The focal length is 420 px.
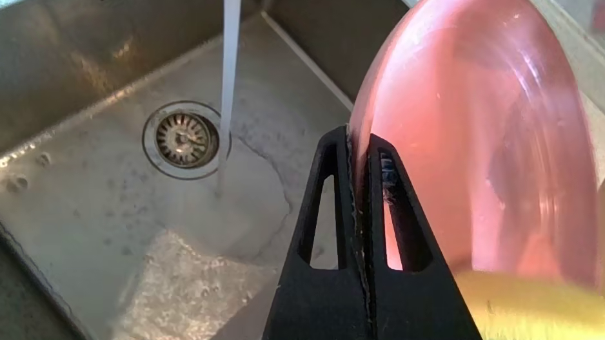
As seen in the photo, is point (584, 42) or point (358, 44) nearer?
point (584, 42)

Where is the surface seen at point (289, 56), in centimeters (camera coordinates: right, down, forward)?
(-1.9, -18.0, 65.9)

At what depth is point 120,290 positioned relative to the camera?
18.90 inches

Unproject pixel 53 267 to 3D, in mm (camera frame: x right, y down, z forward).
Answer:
(-272, 107, 468)

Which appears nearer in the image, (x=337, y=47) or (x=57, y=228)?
(x=57, y=228)

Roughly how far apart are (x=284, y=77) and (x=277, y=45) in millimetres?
59

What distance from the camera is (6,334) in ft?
0.99

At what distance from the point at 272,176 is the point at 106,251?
0.22 m

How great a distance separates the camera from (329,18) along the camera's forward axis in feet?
1.95

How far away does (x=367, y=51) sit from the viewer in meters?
0.58

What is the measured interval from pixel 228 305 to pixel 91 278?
0.510 feet

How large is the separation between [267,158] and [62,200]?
25.5 centimetres

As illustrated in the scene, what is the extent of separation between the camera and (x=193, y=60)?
0.61 m

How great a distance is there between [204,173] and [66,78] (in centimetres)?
19.2

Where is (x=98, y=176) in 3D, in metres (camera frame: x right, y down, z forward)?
(-0.247, 0.007, 0.515)

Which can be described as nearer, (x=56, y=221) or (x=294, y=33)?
(x=56, y=221)

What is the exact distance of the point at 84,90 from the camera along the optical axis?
0.51 m

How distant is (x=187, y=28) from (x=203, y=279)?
0.32m

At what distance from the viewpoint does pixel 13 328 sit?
1.052 feet

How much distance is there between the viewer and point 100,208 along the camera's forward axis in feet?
1.65

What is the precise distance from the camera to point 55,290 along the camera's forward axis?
46.1 cm
